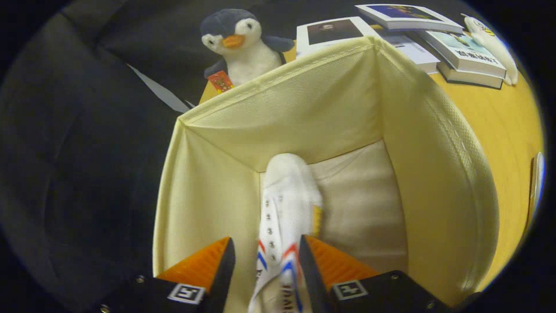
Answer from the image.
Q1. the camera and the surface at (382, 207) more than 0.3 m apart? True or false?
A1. false

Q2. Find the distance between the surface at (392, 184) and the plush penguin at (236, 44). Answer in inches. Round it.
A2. 12 in

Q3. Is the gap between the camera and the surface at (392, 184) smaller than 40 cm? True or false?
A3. true

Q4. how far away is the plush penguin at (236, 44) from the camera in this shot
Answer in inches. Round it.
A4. 10 in

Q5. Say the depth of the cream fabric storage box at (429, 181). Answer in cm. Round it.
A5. 11 cm

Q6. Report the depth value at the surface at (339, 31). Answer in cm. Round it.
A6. 30 cm

